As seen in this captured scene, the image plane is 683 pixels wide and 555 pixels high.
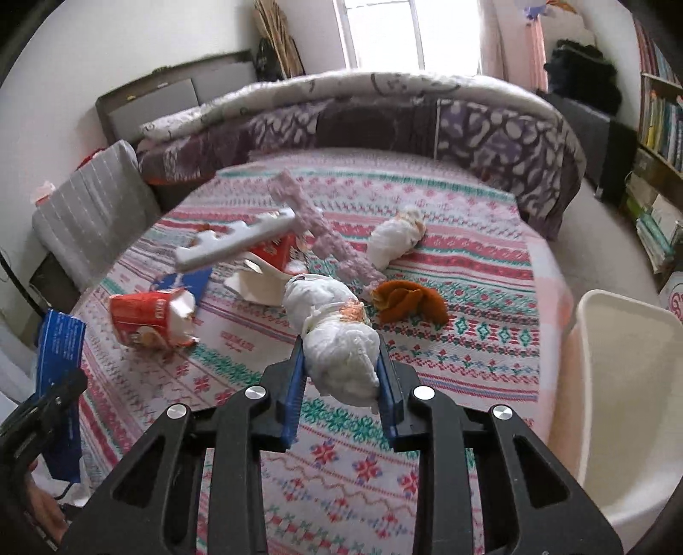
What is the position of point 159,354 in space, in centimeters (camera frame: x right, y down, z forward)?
(-18.2, 7.4, 20.9)

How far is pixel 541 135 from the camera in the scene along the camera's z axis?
328 millimetres

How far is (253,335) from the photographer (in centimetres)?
21.0

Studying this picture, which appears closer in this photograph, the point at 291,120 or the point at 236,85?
the point at 291,120

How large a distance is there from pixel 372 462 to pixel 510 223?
0.937 feet

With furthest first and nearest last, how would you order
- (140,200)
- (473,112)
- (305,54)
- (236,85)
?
1. (305,54)
2. (236,85)
3. (140,200)
4. (473,112)

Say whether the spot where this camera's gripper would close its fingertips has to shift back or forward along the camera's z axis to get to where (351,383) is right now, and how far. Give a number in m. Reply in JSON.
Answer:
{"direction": "back", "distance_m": 0.037}

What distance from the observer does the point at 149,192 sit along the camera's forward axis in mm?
1066

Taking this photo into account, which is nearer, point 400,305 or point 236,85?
point 400,305

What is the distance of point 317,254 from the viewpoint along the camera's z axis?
21.5 cm

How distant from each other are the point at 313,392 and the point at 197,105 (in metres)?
2.165

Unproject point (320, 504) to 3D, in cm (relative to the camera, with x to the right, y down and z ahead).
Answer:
(-1.3, 13.3, 11.3)

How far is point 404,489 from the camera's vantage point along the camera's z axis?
11.2 centimetres

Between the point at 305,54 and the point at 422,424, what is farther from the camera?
the point at 305,54

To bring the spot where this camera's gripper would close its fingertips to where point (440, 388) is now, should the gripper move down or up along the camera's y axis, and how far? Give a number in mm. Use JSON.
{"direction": "down", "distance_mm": 35}

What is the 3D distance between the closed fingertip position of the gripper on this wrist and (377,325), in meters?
0.075

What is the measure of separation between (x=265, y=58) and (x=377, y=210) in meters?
2.512

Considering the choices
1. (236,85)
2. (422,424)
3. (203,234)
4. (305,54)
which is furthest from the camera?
(305,54)

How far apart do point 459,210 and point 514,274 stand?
111 mm

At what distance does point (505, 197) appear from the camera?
0.978 feet

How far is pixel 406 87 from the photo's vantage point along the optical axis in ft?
1.527

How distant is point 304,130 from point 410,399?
615 mm

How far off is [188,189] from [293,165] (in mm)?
748

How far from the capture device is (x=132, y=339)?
191mm

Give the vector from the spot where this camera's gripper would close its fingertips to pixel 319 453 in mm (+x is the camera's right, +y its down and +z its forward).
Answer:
(-15, 71, 8)

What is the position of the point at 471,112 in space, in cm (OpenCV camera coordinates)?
(24.8, -31.9, 38.4)

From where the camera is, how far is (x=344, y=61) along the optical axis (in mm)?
1947
